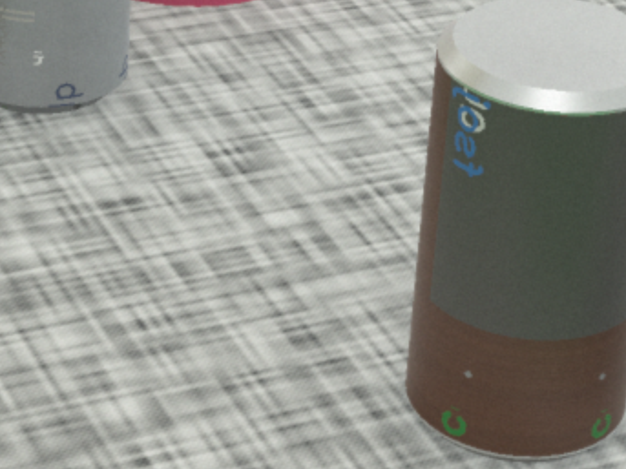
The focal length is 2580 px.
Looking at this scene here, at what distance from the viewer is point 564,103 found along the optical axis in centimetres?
68.6

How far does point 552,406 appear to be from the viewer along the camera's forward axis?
2.413 feet

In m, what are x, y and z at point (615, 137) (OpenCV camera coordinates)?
(0.081, -0.026, 0.693)

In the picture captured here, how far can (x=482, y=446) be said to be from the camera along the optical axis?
2.443 feet

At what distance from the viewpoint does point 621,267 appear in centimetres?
72.1

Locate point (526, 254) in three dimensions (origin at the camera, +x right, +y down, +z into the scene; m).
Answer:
(0.059, 0.006, 0.709)

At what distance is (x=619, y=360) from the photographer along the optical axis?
2.435 feet

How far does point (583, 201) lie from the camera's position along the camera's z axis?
27.59 inches

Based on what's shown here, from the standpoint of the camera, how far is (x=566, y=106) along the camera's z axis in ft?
2.25

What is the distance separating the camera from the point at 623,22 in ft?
2.38
